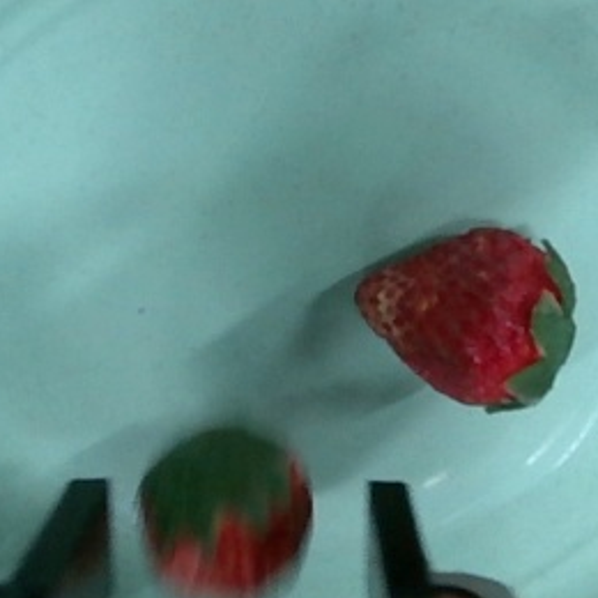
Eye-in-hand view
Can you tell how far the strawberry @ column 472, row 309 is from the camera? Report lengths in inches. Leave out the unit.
5.8
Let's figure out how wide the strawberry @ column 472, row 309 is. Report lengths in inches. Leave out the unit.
1.2
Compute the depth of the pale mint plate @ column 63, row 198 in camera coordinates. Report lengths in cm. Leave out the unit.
15.2
